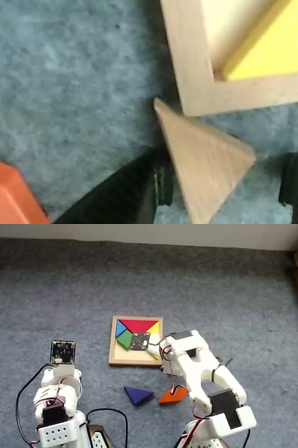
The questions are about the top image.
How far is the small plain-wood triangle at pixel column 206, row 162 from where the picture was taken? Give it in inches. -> 4.2 inches.
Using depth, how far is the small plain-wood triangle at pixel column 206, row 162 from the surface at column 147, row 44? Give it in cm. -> 3.8 centimeters.
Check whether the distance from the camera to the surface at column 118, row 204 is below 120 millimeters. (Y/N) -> Y.
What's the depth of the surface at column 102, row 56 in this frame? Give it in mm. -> 104 millimeters.
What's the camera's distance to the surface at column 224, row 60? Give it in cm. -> 9.7 centimeters.
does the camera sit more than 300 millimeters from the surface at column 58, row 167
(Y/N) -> N.
